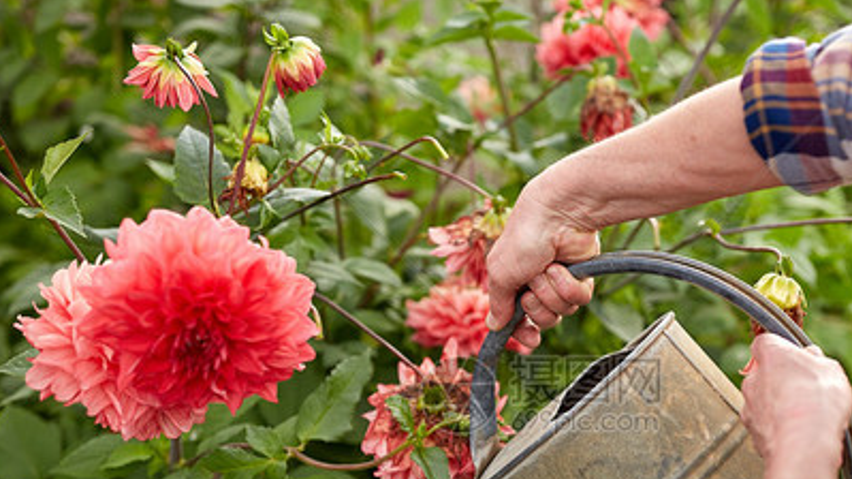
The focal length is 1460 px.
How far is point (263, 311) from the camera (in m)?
0.99
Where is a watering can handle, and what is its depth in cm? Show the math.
Pixel: (663, 268)
Opposite edges: (479, 358), (803, 332)
Size in the image = √((803 - 479)² + (358 - 332)²) = 325 px
Real size ≈ 22.3 cm
Depth = focal length × real size / size in the image = 1460 × 22.3 / 325 = 100.2 cm
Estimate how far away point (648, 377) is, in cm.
97.9
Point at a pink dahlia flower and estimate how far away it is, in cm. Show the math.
Pixel: (171, 326)
Opposite edges: (33, 360), (312, 289)
Size in the image = √((312 - 33)² + (360 - 289)²) = 288 px
Real size ≈ 19.5 cm
Depth = focal length × real size / size in the image = 1460 × 19.5 / 288 = 98.9 cm
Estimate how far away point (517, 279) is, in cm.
108.7
